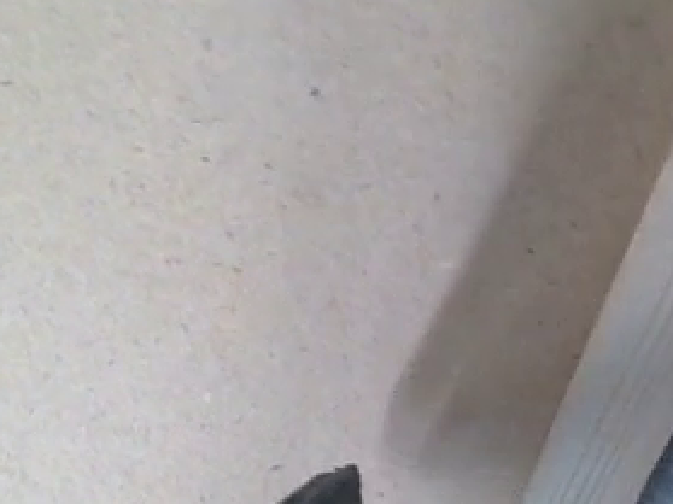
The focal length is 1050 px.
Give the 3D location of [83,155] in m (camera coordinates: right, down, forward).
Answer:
(-0.037, -0.014, 0.170)

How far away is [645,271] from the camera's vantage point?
14.0cm

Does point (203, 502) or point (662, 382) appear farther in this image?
point (203, 502)

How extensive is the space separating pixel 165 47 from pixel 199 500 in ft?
0.260

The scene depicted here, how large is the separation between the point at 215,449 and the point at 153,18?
7.1cm

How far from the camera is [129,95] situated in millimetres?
163

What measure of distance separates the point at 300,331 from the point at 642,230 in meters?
0.057

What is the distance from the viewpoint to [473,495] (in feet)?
0.542

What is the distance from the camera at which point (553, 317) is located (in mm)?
148

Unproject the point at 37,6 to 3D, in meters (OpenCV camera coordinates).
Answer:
(-0.041, -0.034, 0.164)

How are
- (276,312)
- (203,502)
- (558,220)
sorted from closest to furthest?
1. (558,220)
2. (276,312)
3. (203,502)

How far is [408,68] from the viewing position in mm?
144

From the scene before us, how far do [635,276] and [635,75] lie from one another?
1.08 inches

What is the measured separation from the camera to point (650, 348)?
0.143 metres

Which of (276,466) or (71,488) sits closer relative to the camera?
(276,466)

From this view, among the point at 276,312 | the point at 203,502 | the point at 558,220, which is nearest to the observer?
the point at 558,220

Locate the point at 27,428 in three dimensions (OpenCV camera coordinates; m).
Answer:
(-0.055, 0.032, 0.200)

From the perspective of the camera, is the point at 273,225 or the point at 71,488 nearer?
the point at 273,225

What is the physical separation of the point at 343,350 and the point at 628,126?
58 millimetres

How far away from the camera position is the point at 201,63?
0.513 ft

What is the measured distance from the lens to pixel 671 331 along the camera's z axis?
141mm

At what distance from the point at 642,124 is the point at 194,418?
0.301ft

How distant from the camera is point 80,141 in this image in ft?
0.556
